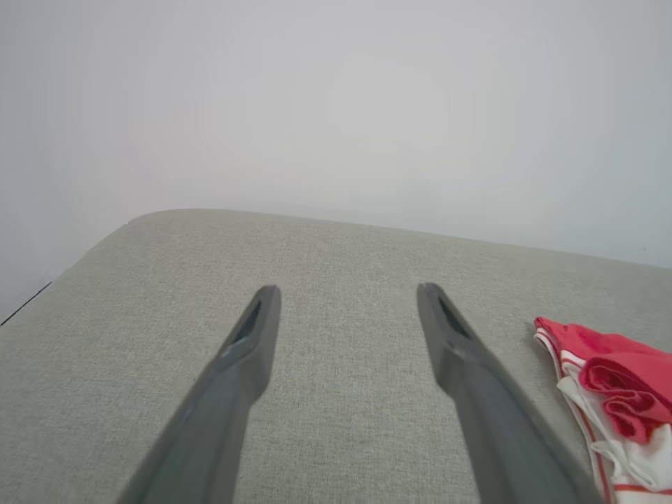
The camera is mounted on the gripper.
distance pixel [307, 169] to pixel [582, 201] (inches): 20.4
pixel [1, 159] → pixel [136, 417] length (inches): 26.8
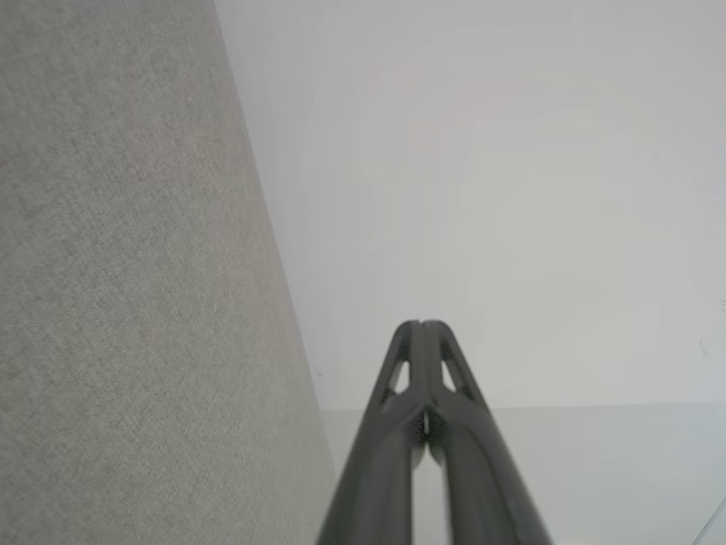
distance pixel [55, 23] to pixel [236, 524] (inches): 12.3
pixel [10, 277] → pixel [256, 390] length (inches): 8.7
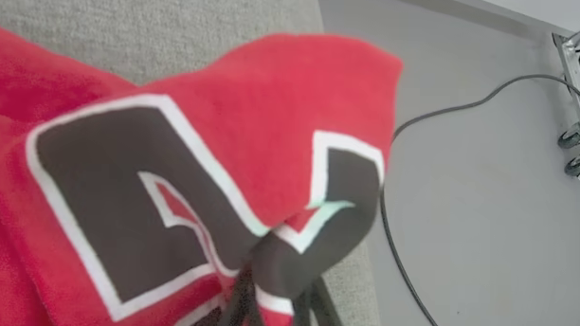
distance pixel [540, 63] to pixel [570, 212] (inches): 12.4
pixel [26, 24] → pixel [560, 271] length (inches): 34.3
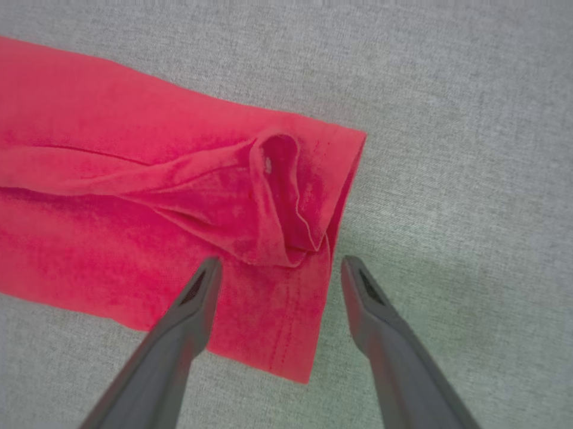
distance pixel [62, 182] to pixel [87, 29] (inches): 3.9
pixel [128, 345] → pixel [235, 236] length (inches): 3.3
